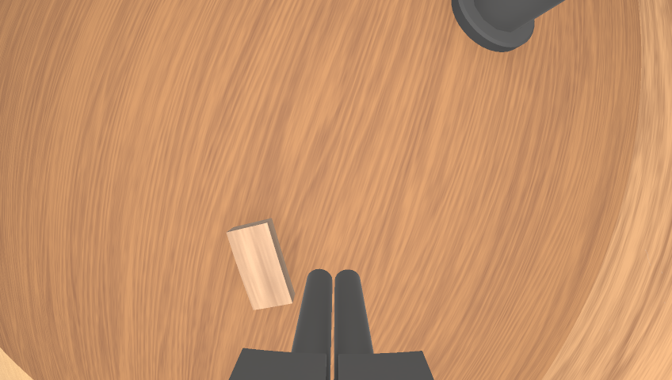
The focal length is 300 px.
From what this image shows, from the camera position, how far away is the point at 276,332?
11.07 inches

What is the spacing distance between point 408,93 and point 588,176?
23.8 cm

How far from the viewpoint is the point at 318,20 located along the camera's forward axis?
9.73 inches

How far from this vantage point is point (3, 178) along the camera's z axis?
10.17 inches

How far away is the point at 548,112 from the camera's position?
258mm

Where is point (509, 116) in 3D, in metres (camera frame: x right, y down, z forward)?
(0.170, -0.072, 0.258)

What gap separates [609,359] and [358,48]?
0.544 m

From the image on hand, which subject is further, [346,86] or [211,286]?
[211,286]

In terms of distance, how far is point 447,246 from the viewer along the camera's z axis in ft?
0.893

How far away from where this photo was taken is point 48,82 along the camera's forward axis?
0.246 meters

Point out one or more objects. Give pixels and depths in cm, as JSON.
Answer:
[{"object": "block", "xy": [261, 264], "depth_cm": 25.2}]

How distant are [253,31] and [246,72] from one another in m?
0.041

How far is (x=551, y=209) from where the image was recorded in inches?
10.61

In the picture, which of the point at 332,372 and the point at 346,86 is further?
the point at 332,372

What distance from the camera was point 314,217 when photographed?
0.878ft

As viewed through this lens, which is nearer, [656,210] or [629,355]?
[629,355]

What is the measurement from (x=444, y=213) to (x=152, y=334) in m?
0.348

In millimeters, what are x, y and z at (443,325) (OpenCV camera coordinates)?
(112, 142, 282)
